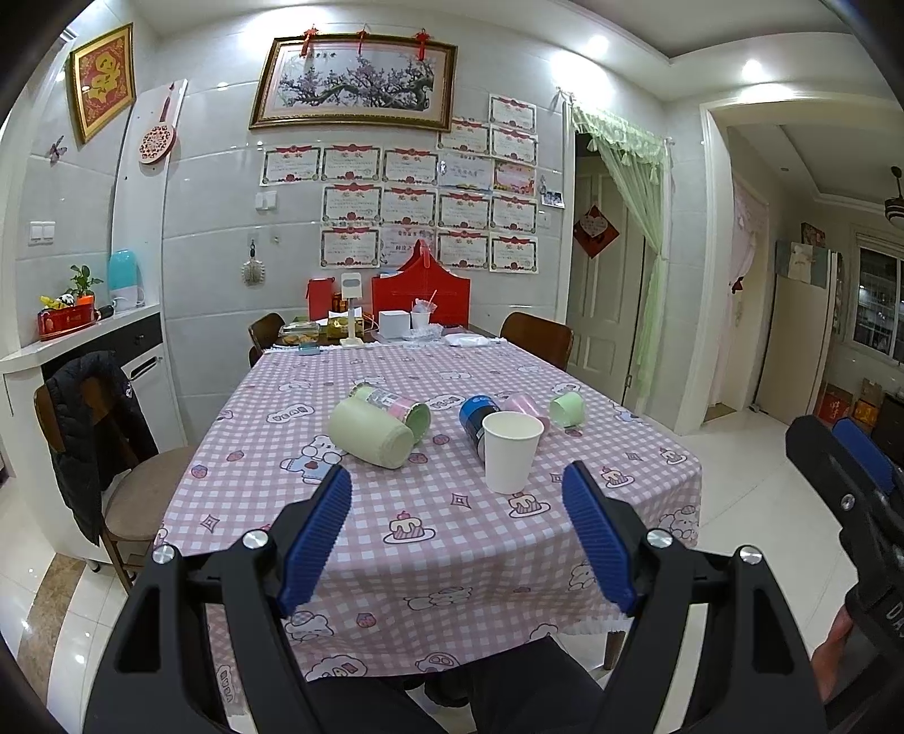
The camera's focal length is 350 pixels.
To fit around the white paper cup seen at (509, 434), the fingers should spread 6 cm.
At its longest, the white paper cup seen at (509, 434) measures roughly 10 cm.
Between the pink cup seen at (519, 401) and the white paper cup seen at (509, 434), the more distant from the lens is the pink cup.
